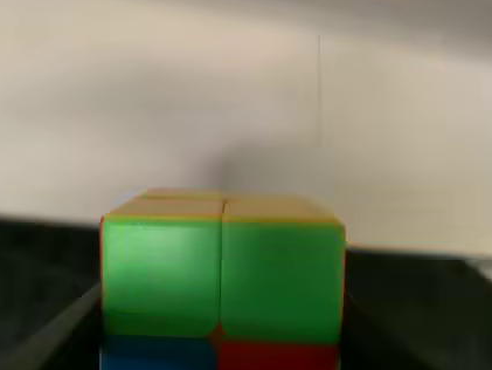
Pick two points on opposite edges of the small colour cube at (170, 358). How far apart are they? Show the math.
Real size ~ 2.5 cm
Endpoints: (101, 358), (214, 358)
Apparent size = 214 - 101 = 113 px
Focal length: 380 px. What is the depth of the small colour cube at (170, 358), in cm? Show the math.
Depth = focal length * real size / apparent size = 380 * 2.5 / 113 = 8.4 cm
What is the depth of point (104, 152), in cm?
20.1
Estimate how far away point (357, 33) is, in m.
0.261
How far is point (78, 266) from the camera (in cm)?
25.6
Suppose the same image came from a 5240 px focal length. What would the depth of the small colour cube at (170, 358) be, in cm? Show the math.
Depth = focal length * real size / apparent size = 5240 * 2.5 / 113 = 115.9 cm
